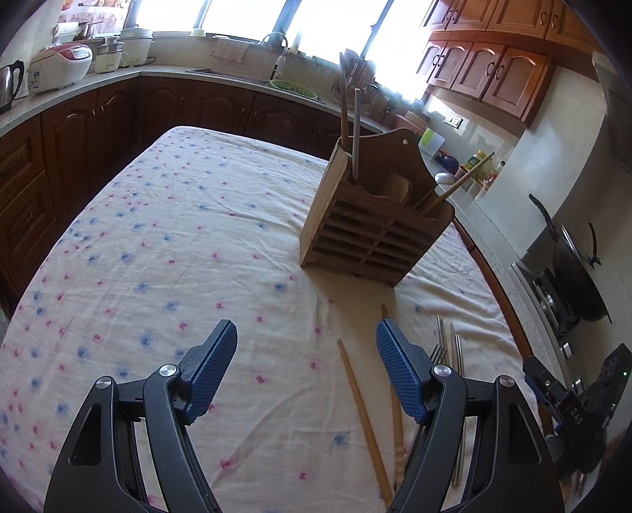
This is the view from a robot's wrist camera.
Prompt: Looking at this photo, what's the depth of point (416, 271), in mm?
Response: ~375 mm

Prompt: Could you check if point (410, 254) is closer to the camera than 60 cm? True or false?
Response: true

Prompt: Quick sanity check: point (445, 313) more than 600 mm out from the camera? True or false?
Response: false

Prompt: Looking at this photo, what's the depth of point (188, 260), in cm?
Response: ~23.2 cm

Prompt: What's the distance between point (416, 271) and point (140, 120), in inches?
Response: ~60.8 in

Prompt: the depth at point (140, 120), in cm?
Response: ~100.6 cm

